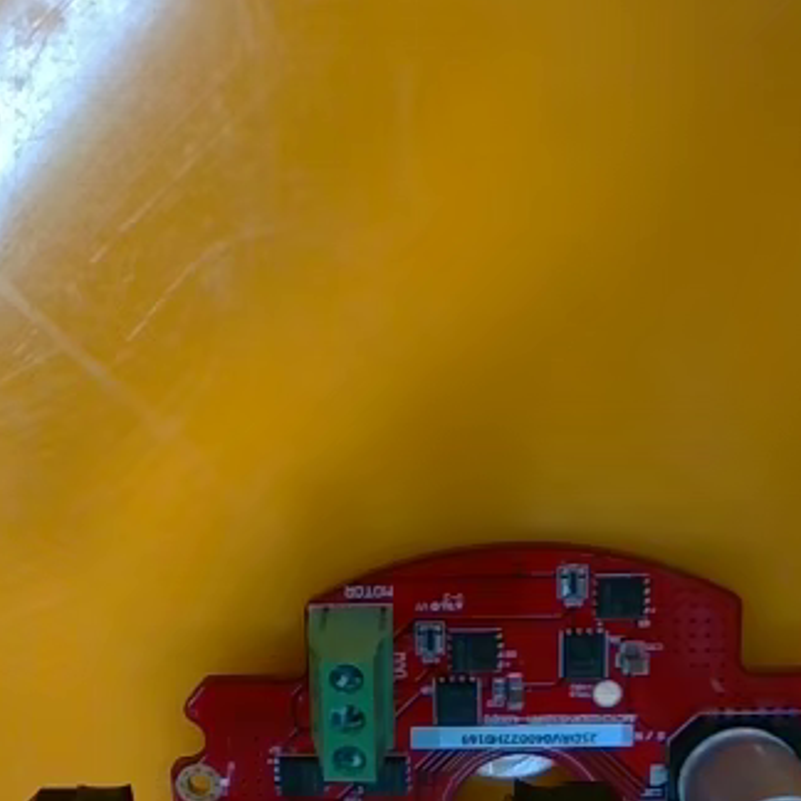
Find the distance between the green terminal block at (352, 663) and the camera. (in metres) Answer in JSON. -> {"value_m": 0.110}
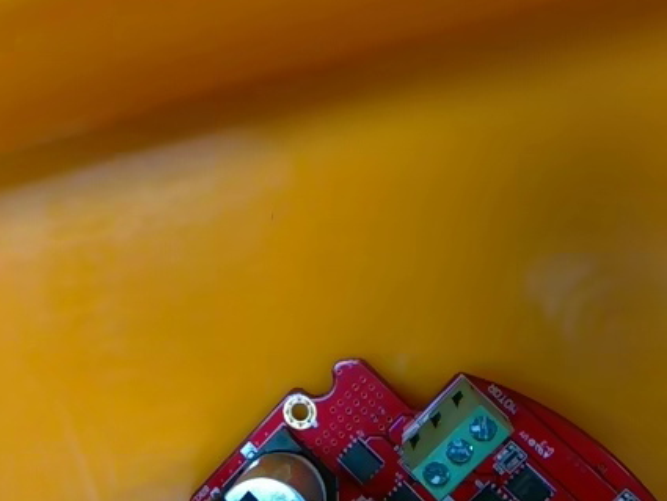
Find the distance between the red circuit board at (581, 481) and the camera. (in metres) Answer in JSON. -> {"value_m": 0.108}
